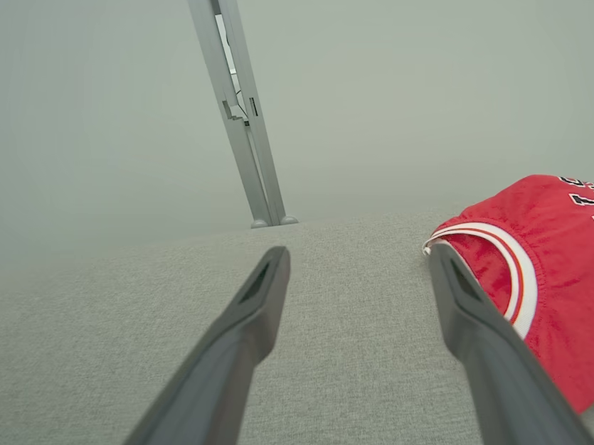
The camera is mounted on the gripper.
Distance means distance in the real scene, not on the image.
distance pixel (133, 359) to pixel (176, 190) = 547 mm
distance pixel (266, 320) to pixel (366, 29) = 656 mm
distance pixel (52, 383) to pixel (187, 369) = 315 mm
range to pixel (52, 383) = 307 mm
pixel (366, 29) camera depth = 613 mm
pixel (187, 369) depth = 70 mm
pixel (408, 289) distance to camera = 316 mm
